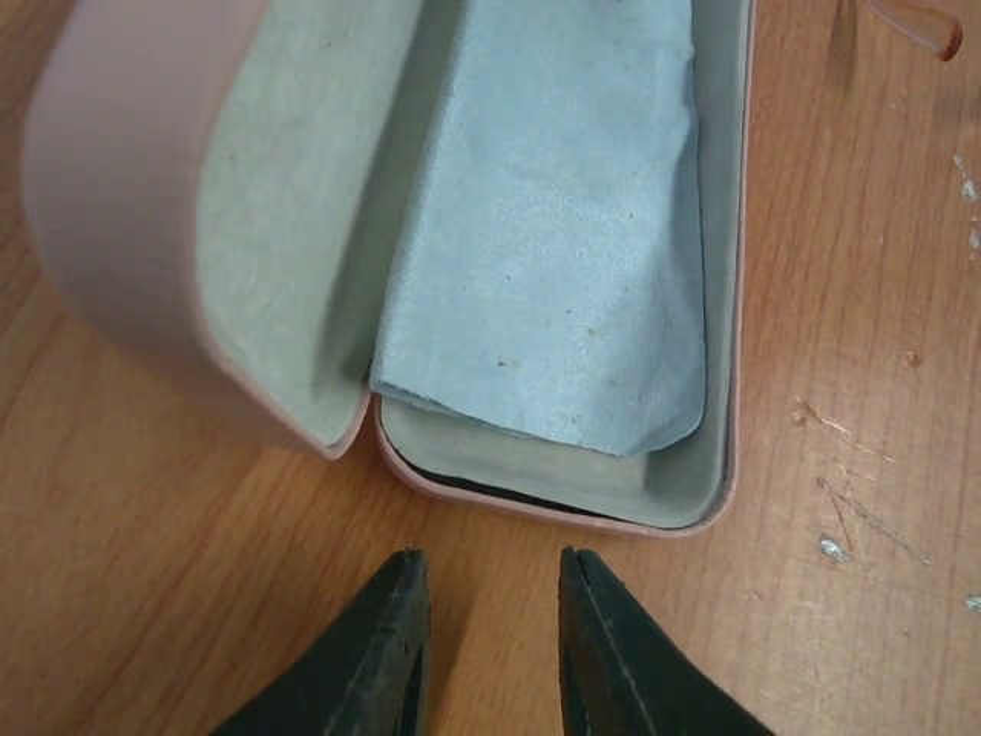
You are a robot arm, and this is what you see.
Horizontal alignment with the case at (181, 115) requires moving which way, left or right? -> left
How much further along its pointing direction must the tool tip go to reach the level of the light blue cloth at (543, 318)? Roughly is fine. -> 4cm
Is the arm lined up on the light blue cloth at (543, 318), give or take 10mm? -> no
